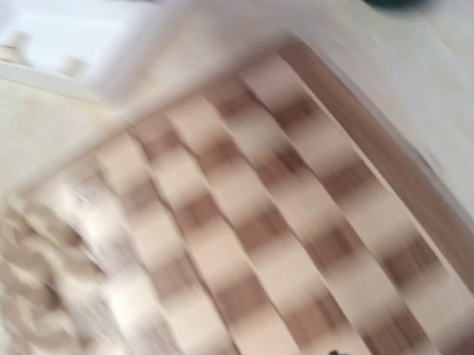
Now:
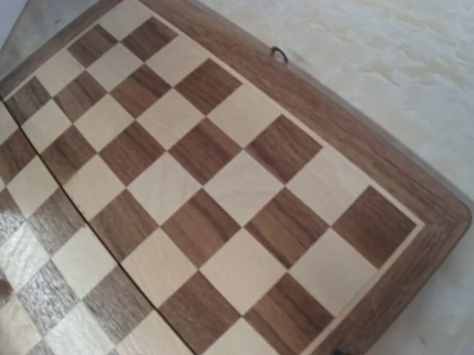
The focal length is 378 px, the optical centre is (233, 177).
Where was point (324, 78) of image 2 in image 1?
[459, 192]
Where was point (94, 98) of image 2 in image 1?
[233, 165]
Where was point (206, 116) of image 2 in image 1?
[346, 217]
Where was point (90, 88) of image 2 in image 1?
[230, 152]
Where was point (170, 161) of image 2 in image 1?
[304, 256]
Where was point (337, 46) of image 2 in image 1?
out of view
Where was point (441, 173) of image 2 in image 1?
out of view
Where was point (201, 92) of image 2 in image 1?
[344, 189]
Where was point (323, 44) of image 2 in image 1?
[463, 153]
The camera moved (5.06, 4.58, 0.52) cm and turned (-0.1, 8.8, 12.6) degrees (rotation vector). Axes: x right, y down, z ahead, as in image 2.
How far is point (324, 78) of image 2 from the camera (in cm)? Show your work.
Match in image 1: (459, 192)
Lens distortion: too large to triangulate
Estimated depth ≈ 23.9 cm
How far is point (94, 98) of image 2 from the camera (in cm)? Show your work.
Match in image 1: (233, 165)
Lens distortion: too large to triangulate
Estimated depth ≈ 22.9 cm
